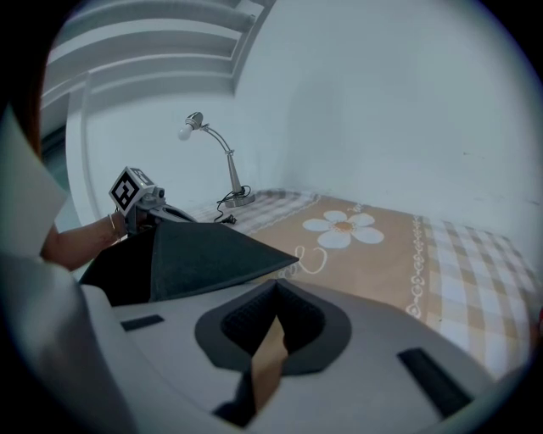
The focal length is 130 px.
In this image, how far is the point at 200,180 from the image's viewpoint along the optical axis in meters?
0.680

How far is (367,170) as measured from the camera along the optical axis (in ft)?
1.056

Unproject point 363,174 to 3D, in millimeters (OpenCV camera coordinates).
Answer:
(271, -129, 335)

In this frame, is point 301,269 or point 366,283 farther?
point 301,269

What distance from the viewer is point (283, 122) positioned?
18.92 inches

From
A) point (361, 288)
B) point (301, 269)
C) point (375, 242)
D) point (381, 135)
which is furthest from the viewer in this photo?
point (381, 135)

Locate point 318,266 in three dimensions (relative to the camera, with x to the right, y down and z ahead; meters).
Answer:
(0.063, 0.073, 0.173)

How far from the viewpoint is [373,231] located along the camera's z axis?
22.3 centimetres

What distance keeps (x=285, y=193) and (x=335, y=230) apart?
0.344m

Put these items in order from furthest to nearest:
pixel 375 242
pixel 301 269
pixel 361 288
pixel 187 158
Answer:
pixel 187 158, pixel 375 242, pixel 301 269, pixel 361 288

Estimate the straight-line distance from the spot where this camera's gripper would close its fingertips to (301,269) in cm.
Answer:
8.5

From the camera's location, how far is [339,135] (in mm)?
343

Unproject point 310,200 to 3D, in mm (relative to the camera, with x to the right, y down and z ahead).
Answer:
(132, -60, 469)

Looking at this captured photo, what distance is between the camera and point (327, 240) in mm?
230

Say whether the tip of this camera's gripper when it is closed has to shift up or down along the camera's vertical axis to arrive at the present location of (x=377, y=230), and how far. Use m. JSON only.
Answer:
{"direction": "up", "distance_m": 0.024}

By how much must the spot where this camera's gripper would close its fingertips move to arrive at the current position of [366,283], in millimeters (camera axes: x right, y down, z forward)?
(120, 31, 22)

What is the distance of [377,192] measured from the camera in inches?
12.65

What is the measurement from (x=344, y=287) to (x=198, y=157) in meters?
0.857

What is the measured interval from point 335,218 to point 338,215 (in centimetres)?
1.9

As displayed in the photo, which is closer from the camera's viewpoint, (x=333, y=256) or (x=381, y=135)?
(x=333, y=256)

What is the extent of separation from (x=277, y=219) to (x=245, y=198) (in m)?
0.277

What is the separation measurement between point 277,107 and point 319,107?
215 mm

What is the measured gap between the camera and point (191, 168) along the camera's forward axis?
0.632 m

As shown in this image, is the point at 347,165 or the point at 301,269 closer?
the point at 301,269

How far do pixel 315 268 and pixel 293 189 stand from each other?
1.432 feet

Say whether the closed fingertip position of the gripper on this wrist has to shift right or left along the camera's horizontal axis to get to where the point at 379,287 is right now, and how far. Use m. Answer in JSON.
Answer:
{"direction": "right", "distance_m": 0.133}

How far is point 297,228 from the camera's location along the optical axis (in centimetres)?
29.3
